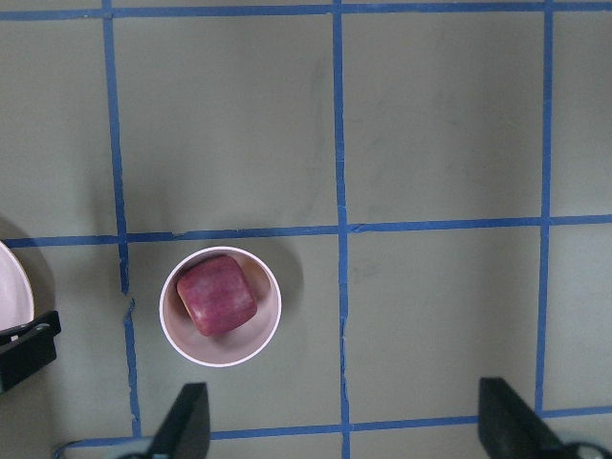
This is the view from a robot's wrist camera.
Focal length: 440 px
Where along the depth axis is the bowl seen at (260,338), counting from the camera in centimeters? 47
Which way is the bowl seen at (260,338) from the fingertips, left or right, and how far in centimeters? left 6
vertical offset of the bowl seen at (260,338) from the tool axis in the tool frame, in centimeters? down 9
